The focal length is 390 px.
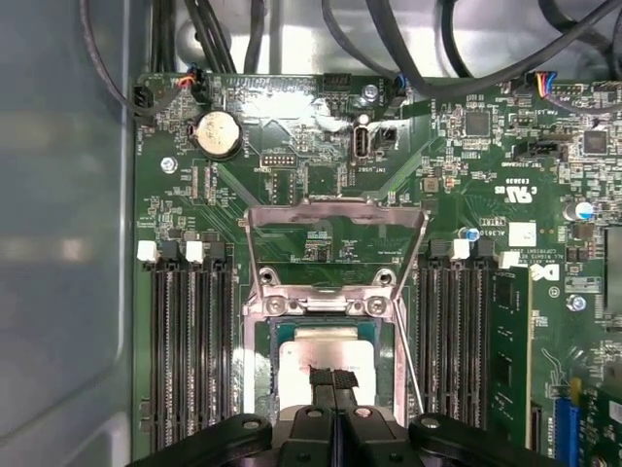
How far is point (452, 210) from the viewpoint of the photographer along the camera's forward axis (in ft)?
0.607

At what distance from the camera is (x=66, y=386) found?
13.6 cm

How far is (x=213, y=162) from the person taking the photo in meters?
0.183

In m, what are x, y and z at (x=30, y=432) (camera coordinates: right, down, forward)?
(-0.087, 0.060, 0.118)

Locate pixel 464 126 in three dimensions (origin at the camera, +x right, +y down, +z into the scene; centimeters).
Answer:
(7.5, -5.4, 18.6)

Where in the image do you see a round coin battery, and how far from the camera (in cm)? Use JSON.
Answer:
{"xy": [218, 133], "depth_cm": 17.7}

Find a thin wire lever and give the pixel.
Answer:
(409, 361)

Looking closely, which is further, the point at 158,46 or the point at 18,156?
the point at 158,46

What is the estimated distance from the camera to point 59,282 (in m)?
0.132

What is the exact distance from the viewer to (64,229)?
13.4 centimetres

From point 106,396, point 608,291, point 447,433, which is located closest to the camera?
point 447,433

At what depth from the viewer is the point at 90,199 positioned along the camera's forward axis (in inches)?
5.95

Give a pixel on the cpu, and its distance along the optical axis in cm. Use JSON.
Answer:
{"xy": [325, 348], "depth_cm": 17.5}

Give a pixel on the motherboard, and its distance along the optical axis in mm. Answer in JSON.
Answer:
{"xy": [467, 194], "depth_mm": 185}

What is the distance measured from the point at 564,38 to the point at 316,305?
0.164 metres

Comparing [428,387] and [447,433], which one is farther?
[428,387]

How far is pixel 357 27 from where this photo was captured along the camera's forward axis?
19.8cm

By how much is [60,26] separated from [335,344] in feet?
0.529

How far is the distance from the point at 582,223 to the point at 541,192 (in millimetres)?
25

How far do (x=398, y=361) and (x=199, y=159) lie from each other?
135 mm

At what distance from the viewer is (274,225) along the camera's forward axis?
0.183 meters
